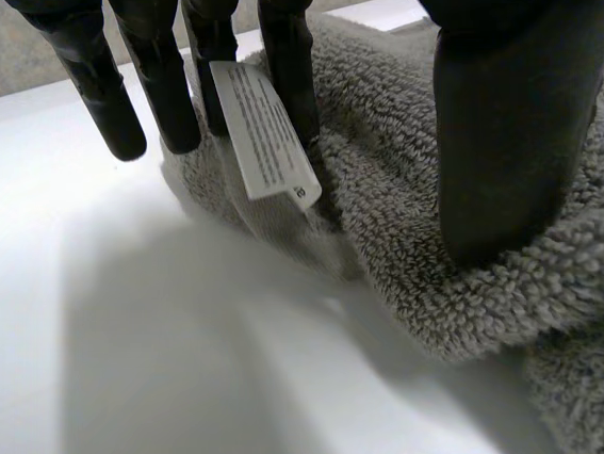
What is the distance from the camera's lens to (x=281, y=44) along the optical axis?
5.30 inches

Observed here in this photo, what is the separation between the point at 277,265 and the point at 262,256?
0.46 inches

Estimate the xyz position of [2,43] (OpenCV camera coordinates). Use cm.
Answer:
(-36.9, -22.7, 50.0)

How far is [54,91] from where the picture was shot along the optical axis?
0.50 meters

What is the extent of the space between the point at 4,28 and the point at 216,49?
0.52 m

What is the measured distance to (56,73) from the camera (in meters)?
0.54

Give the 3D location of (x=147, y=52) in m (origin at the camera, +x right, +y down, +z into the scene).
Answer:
(-0.049, -0.056, 0.132)

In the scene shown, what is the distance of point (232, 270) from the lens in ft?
0.73

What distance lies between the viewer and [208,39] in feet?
0.47

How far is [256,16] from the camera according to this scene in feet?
2.08

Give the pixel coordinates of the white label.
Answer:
(264, 129)

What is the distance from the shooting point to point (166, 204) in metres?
0.27

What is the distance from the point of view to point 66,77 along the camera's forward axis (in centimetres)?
54.8
